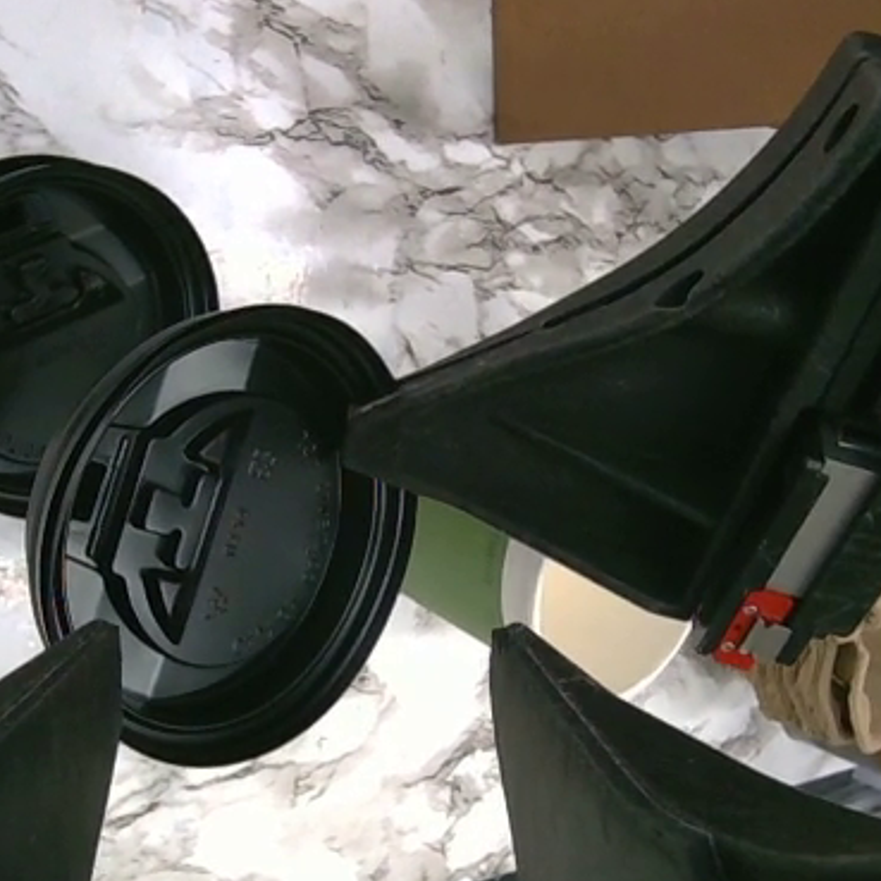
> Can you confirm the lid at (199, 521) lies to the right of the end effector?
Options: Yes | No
No
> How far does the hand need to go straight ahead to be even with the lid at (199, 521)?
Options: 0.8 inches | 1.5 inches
1.5 inches
